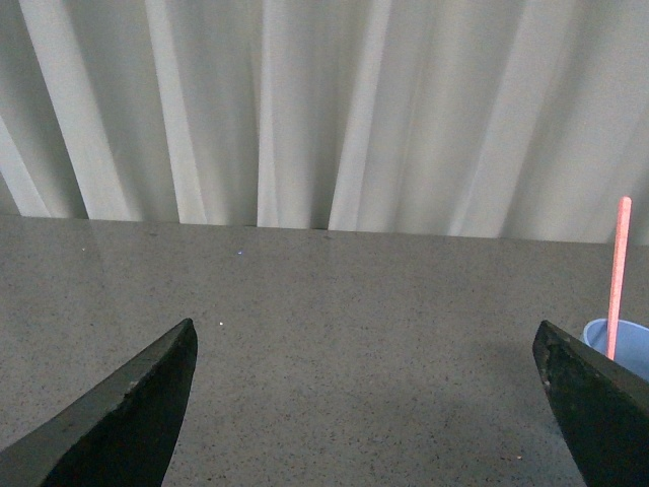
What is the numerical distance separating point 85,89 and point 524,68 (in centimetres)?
58.7

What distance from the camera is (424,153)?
619 mm

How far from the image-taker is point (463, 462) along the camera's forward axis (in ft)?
1.128

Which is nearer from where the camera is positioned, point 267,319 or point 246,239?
point 267,319

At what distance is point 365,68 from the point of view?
519 millimetres

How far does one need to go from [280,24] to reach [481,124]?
310 mm

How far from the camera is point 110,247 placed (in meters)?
0.616

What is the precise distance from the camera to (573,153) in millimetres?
592

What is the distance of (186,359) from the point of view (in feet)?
0.301

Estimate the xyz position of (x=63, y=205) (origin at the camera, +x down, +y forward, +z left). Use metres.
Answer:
(-0.075, 0.688, 0.447)

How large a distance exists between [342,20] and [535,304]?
45.3 centimetres

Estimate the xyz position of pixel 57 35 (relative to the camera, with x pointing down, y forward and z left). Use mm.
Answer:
(-271, 508, 338)

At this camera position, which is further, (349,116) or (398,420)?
(349,116)

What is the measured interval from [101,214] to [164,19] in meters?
0.349

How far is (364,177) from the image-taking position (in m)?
0.626

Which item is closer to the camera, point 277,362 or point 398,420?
point 398,420

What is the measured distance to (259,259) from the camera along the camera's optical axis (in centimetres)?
60.2

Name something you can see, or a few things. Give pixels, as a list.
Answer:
- cup (621, 344)
